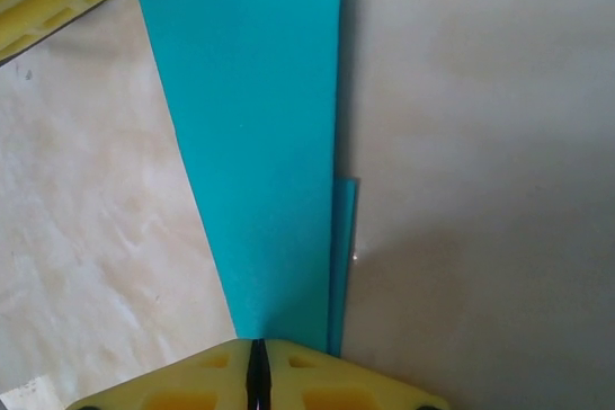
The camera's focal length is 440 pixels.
how much do i slide the jaws over and up or down so they're lined up on the teal-blue paper seen at <241, 1>
Answer in centimeters. -> 0.4 to the left / 6.9 up
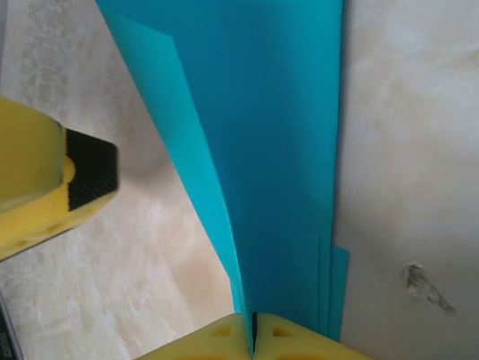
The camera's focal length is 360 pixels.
how much do i slide the jaws over and up or down so they're lined up on the teal-blue paper seen at <231, 60>
Answer in centimeters. -> 0.6 to the left / 6.5 up
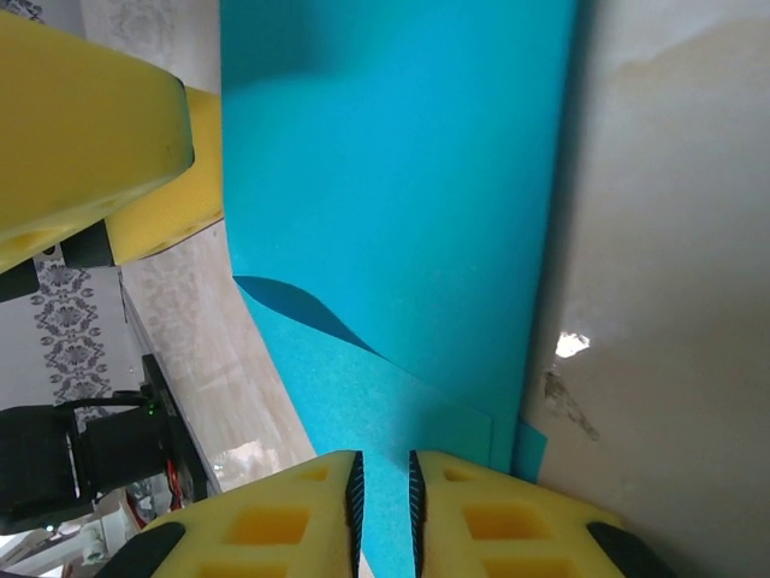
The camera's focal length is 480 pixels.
how much do i slide the jaws over and up or down so they're lined up on the teal-blue paper seen at <391, 127>
Answer in centimeters. -> 0.0 to the right / 6.3 up
